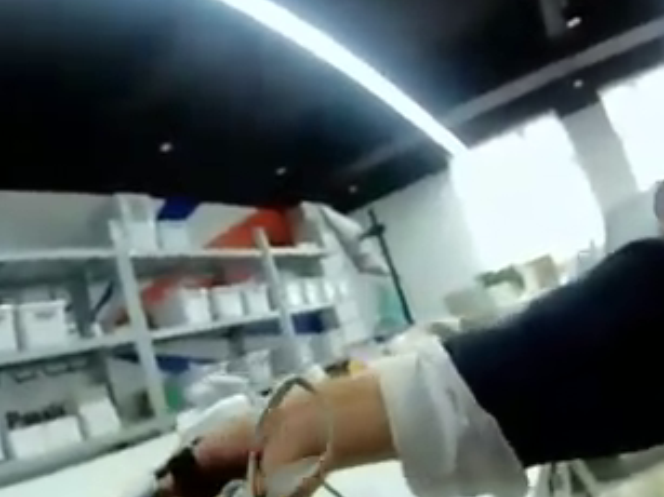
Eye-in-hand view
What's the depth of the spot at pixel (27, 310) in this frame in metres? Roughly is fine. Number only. 2.0
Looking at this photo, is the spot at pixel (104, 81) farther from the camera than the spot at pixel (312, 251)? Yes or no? no
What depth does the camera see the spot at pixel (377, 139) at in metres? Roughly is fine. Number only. 5.0
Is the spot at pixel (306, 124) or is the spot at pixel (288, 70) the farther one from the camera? spot at pixel (306, 124)
